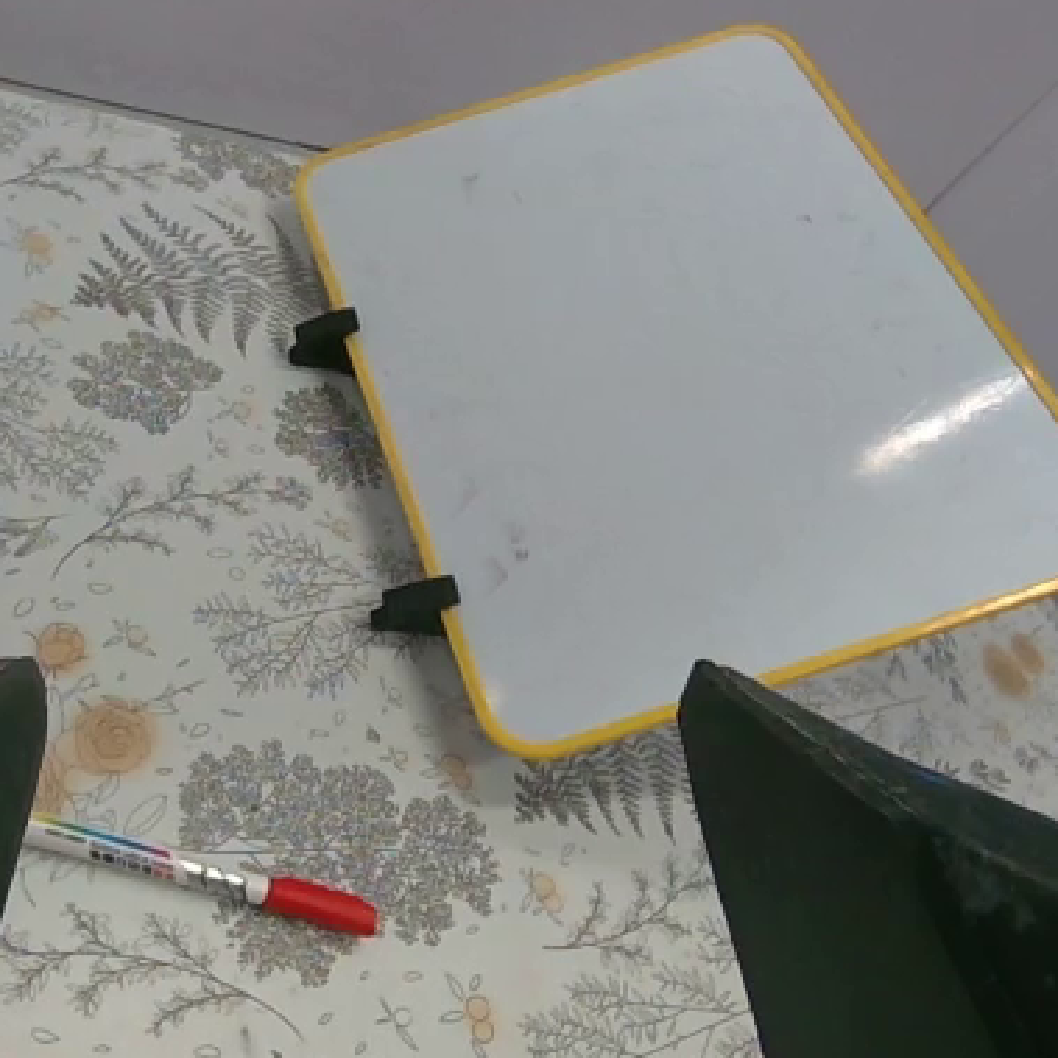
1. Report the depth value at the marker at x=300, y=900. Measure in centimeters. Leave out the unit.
37.6
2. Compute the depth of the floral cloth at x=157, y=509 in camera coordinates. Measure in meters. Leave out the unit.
0.452
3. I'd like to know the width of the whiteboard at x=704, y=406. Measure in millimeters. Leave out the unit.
276
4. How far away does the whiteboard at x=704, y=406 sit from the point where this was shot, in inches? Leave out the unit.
19.0
